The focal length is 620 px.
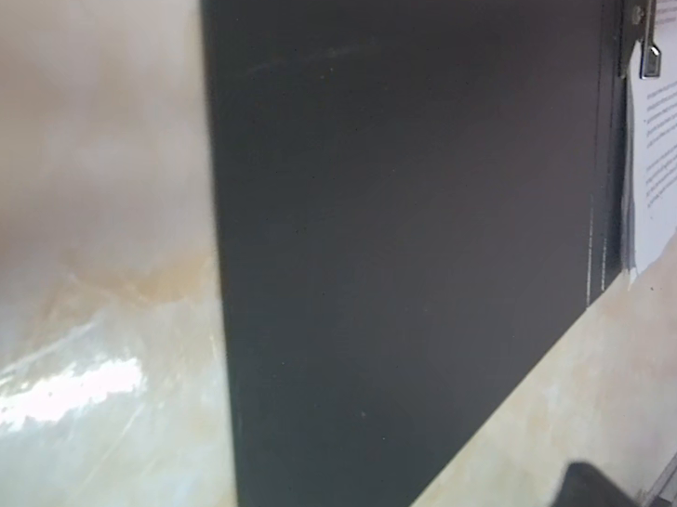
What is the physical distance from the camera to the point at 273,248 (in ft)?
0.462

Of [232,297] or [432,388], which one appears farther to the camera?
[432,388]

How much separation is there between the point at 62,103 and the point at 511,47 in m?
0.164

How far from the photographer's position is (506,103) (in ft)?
0.724

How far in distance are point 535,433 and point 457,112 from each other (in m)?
0.174

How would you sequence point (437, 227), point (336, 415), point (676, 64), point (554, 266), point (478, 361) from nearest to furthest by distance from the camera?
point (336, 415)
point (437, 227)
point (478, 361)
point (554, 266)
point (676, 64)

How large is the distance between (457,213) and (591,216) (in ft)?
0.454

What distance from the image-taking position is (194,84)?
11.4 cm

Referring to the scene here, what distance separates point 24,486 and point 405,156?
117 mm

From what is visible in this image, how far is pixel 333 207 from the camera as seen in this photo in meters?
0.154

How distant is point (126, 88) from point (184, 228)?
0.096ft

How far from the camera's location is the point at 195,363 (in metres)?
0.131

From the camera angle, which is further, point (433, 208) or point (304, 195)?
point (433, 208)

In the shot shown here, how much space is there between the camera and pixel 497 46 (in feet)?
0.676

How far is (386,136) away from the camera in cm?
16.5

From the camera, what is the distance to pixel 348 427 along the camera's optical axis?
0.182 meters

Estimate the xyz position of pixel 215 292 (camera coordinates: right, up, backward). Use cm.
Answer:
(-2.6, -0.7, -13.1)

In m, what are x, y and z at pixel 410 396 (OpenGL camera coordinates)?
(0.021, -0.040, -0.208)

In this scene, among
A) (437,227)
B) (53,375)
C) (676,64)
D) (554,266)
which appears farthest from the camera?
(676,64)

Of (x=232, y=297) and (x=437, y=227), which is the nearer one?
(x=232, y=297)

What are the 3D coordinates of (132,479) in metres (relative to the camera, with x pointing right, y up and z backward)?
(-0.040, -0.040, -0.125)

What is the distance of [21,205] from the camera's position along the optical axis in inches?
3.66

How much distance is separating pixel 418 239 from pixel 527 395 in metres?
0.136
